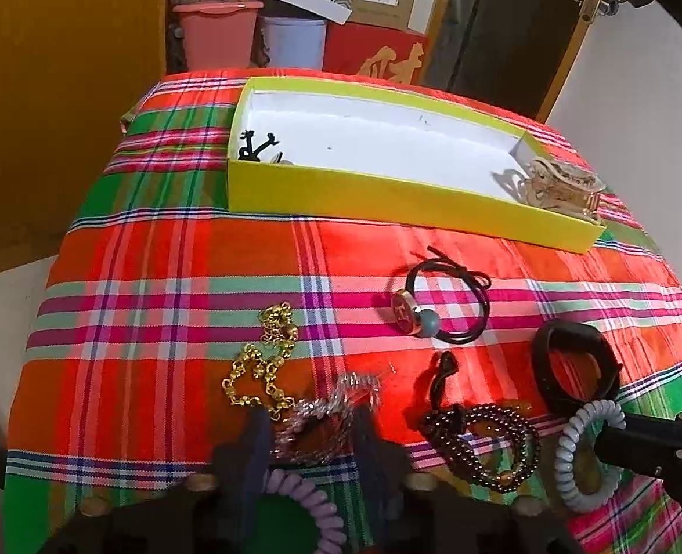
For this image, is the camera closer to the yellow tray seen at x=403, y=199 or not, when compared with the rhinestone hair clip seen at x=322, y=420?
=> no
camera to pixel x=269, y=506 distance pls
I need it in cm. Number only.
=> 10.1
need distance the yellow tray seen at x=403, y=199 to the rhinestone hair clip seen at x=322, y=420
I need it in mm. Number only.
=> 127
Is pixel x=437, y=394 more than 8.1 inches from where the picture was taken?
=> no
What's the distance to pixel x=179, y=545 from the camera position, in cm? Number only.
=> 4.8
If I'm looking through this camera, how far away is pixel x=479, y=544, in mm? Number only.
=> 59
